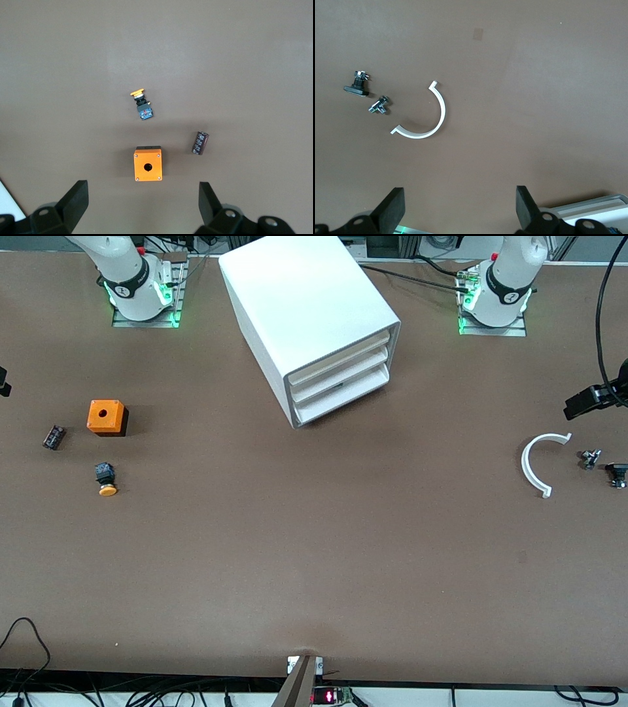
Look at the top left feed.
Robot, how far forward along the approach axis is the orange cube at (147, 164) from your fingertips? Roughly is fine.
33 centimetres in the pointing direction.
